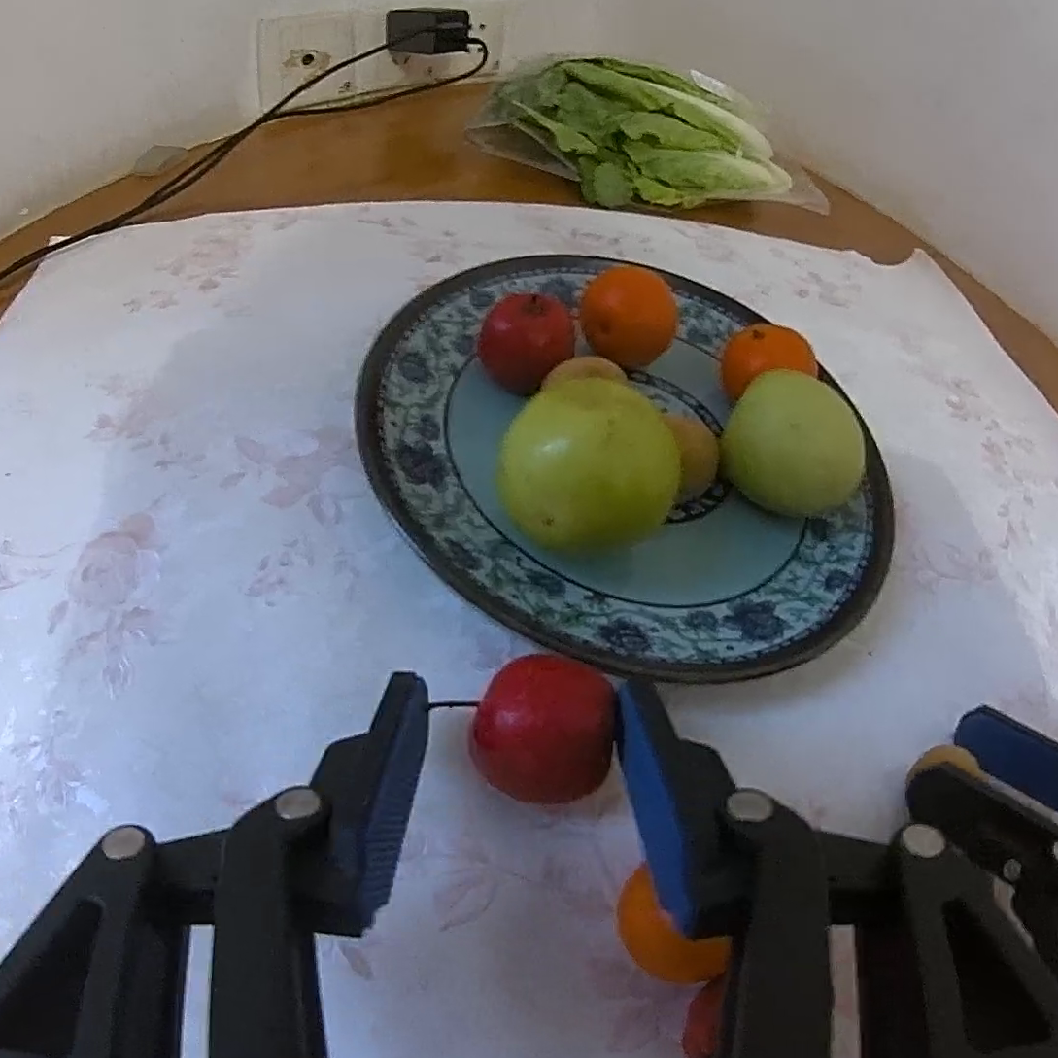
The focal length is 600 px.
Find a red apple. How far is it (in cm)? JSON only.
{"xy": [543, 723], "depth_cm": 10.9}
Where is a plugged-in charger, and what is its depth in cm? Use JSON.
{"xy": [414, 30], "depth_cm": 34.7}
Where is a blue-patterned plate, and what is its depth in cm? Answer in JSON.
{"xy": [737, 592], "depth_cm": 16.0}
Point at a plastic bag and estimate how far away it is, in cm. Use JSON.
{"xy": [581, 135], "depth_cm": 30.2}
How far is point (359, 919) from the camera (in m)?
0.065
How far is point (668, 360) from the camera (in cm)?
21.5
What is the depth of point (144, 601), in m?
0.137
